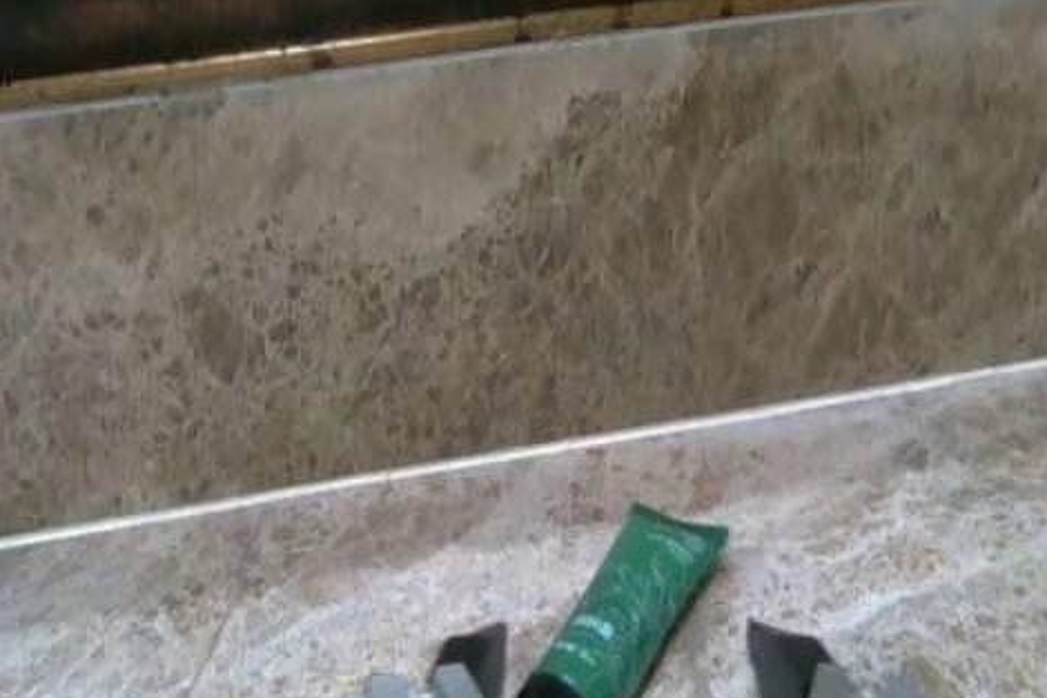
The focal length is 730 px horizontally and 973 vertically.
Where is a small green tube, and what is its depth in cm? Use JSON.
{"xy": [662, 558], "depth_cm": 23.7}
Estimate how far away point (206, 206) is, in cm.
26.1
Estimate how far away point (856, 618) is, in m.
0.23
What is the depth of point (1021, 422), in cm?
30.0
